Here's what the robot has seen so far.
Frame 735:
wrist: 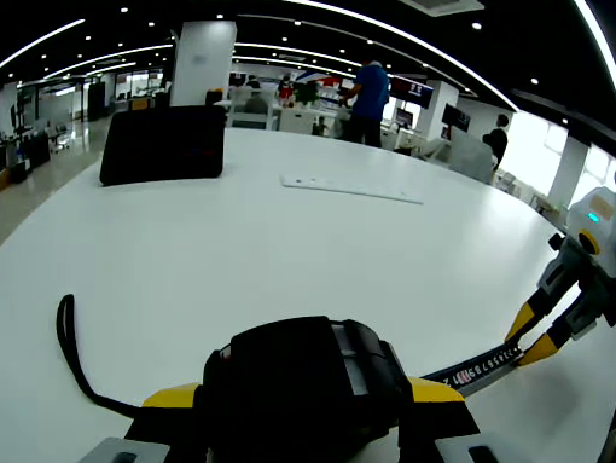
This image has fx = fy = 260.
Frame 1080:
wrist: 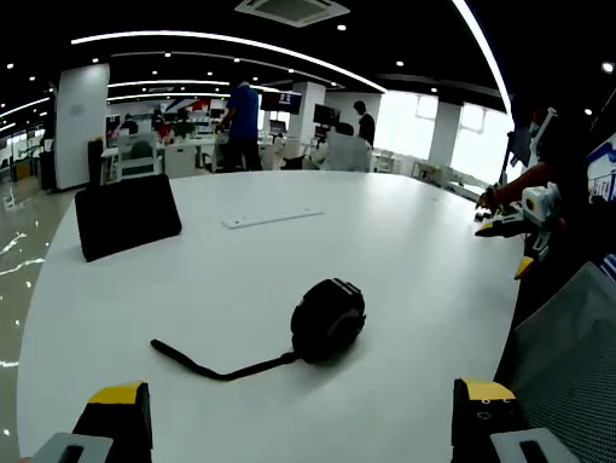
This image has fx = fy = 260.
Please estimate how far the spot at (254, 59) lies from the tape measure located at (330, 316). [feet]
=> ~18.8ft.
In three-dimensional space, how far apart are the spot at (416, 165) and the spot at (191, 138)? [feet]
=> ~14.2ft.
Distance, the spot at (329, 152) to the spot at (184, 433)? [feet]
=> ~5.6ft.
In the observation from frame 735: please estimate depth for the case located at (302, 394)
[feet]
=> ~0.2ft.
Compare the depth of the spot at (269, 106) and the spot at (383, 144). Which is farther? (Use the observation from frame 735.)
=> The spot at (383, 144).
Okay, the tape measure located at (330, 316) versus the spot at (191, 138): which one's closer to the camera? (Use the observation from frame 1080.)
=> The tape measure located at (330, 316).
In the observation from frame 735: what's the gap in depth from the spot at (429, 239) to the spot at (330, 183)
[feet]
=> ~0.4ft.
